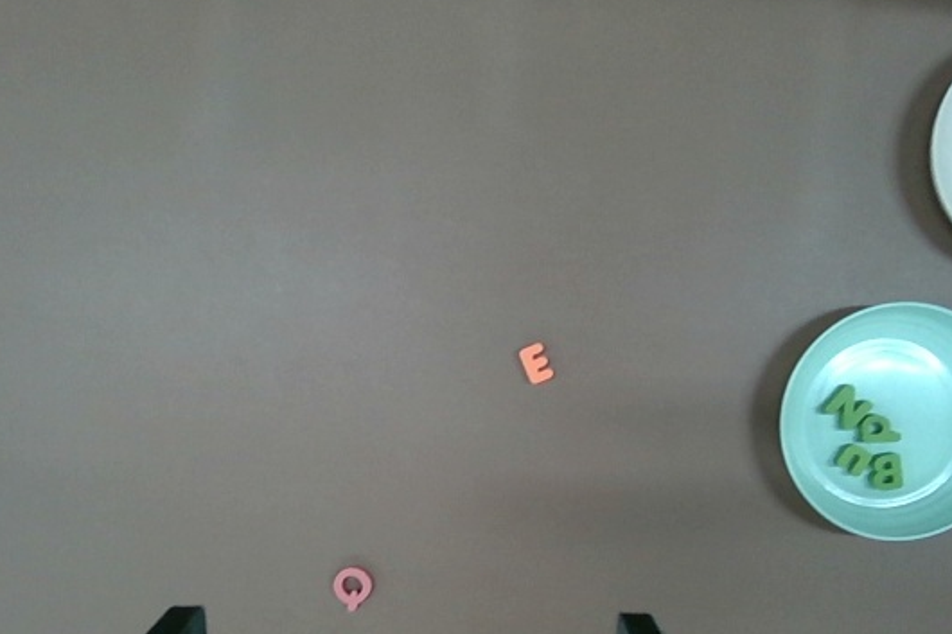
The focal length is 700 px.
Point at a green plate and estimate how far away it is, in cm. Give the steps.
Pixel: (931, 374)
Opposite edges: (900, 304), (900, 539)
Size in pixels = 539 − 304 = 235 px
Real size ≈ 19.6 cm
Distance from the camera = focal length × real size / size in pixels = 700 × 19.6 / 235 = 58.4 cm
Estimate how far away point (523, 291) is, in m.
0.597
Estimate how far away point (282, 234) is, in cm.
59.9
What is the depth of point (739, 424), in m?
0.599
